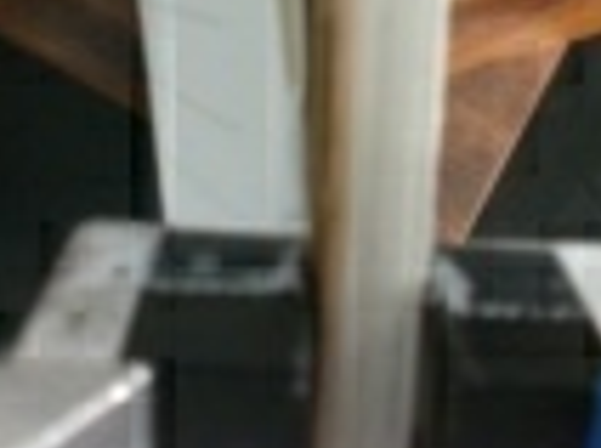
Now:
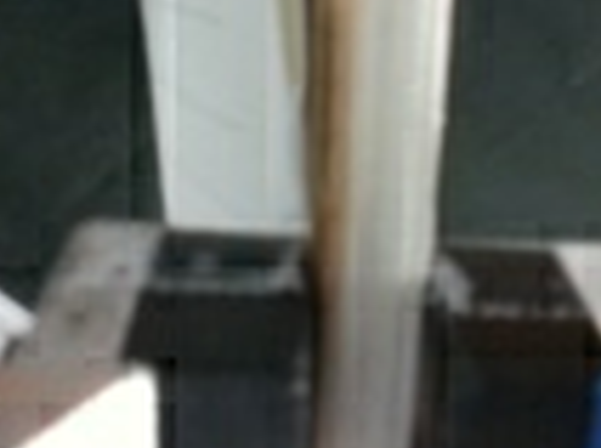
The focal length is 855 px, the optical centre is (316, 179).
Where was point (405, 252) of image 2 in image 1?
moved
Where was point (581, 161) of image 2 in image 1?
out of view
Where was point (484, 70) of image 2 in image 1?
out of view
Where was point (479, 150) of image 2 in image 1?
out of view
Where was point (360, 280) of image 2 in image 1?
moved
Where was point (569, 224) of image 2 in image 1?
out of view
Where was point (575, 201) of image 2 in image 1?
out of view
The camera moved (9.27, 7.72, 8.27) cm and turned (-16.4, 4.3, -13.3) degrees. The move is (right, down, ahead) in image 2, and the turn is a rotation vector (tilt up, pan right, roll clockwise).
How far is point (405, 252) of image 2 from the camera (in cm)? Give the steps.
Match in image 1: it moved, so can't triangulate
Depth ≈ 6.2 cm
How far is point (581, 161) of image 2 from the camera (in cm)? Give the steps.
Match in image 1: out of view, so can't triangulate
Depth ≈ 62.4 cm
